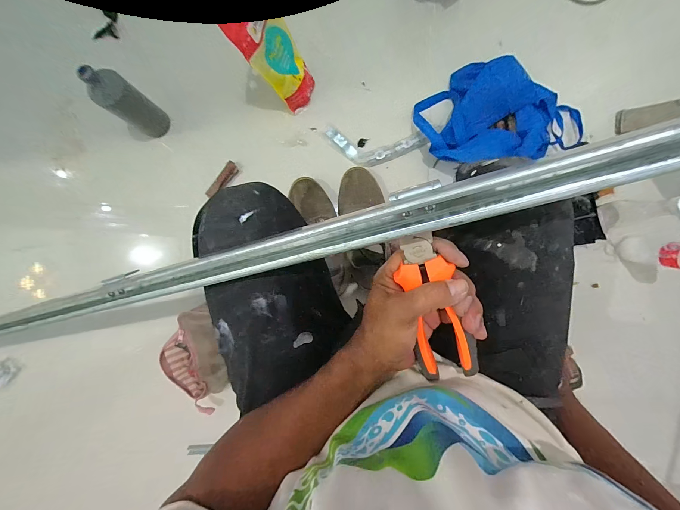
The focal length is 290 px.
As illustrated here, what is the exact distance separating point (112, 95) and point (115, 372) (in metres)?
0.882

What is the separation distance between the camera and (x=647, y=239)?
0.696 m

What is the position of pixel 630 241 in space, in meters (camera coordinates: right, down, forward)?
(0.706, -0.032, 0.703)

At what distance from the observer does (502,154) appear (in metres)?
0.615

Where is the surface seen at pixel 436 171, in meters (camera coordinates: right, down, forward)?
(0.239, -0.208, 0.717)

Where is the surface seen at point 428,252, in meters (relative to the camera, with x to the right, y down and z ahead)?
(0.082, -0.002, 0.267)

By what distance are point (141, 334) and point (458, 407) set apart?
3.954ft

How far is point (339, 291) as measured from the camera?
0.680m

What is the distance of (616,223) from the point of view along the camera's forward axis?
2.234 ft

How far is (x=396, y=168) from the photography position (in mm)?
724

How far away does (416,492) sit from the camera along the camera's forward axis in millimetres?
183

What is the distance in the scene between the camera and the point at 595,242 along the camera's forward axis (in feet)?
2.263

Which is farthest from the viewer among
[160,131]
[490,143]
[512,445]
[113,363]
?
[113,363]

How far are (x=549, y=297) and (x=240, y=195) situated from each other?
359 mm

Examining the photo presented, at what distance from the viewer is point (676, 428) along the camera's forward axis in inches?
27.90

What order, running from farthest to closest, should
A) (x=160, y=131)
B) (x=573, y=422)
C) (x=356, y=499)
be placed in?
(x=160, y=131) > (x=573, y=422) > (x=356, y=499)

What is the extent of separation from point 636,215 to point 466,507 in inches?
32.60

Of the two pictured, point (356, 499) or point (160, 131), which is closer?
point (356, 499)

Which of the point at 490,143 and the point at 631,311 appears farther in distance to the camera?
the point at 631,311

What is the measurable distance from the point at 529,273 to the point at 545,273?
1.6 centimetres

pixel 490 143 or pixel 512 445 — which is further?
pixel 490 143

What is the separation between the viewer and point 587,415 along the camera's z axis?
1.421ft

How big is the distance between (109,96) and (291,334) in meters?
0.608
